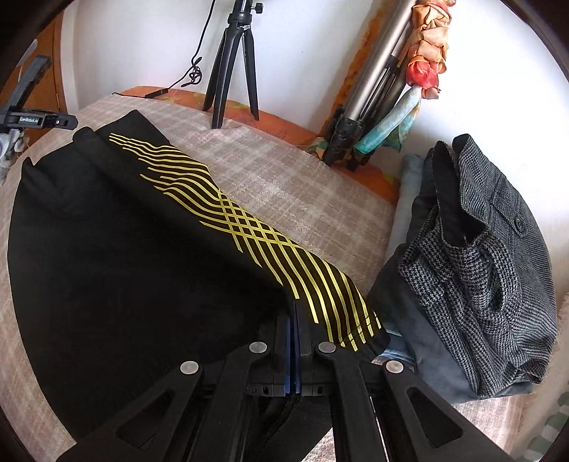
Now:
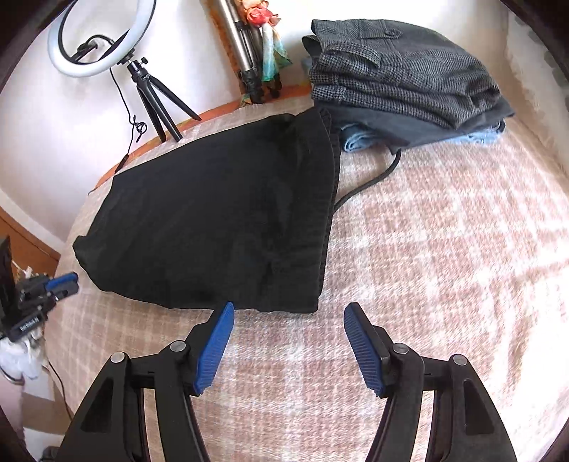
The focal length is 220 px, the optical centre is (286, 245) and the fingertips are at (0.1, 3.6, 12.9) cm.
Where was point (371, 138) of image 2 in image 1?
[404, 361]
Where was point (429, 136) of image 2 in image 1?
[448, 390]
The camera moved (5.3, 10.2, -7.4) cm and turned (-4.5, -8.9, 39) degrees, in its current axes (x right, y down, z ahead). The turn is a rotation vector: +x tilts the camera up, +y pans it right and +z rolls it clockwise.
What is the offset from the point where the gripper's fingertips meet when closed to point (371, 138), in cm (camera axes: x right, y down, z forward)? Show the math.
Same point in image 1: (404, 361)
Lens distortion: too large to triangulate
Depth ~ 18.4 cm
Right of the camera ~ 8.3 cm
Down from the camera ~ -10.5 cm
From the fingertips = (right, down, depth) - fingertips = (8.3, -10.5, 18.4) - (0.1, 3.6, 12.9) = (8.2, -14.1, 5.5) cm
Between the fingers? no
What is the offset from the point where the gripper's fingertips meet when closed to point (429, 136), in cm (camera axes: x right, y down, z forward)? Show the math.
Same point in image 1: (448, 390)
Lens distortion: too large to triangulate
Depth ~ 15.7 cm
Right of the camera ~ 13.5 cm
Down from the camera ~ -10.4 cm
From the fingertips = (right, down, depth) - fingertips = (13.5, -10.4, 15.7) - (0.1, 3.6, 12.9) = (13.4, -14.0, 2.8) cm
Between the fingers? no
